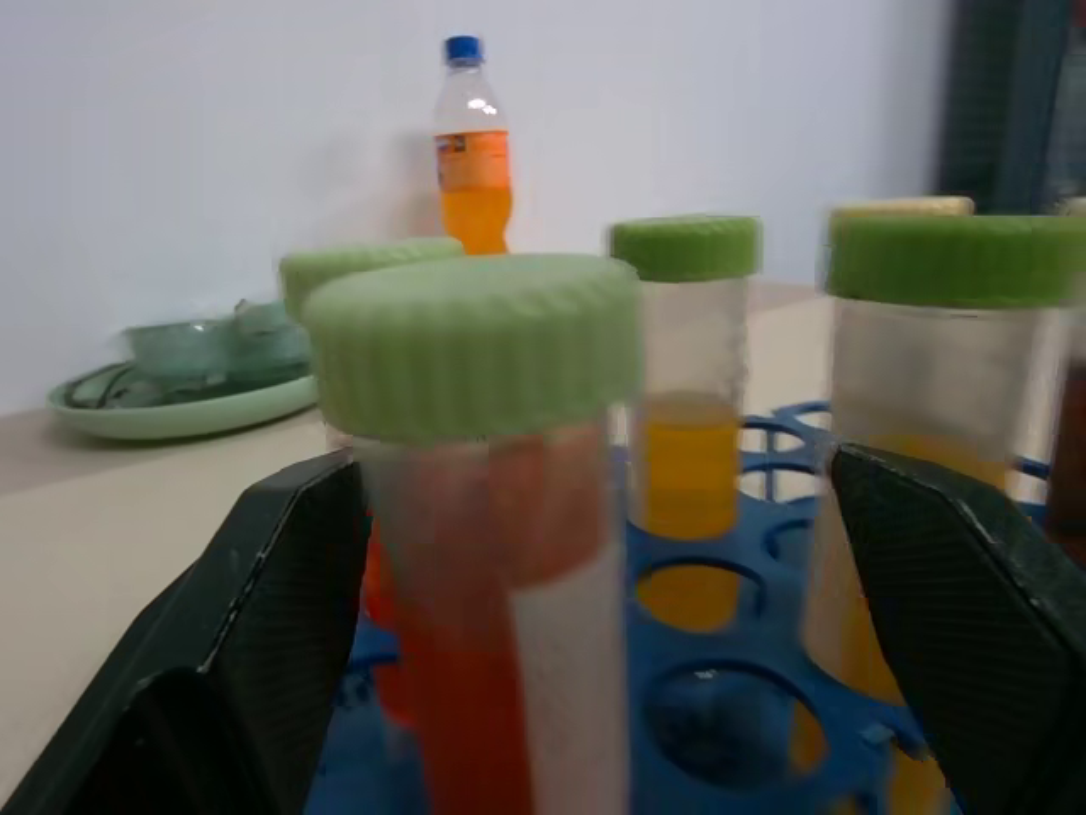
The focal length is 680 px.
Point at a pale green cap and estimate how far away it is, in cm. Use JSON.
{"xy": [435, 352], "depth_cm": 6.3}
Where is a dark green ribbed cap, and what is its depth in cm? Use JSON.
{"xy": [688, 247], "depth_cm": 15.1}
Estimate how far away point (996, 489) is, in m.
0.073
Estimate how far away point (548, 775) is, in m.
0.083
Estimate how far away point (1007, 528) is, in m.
0.067
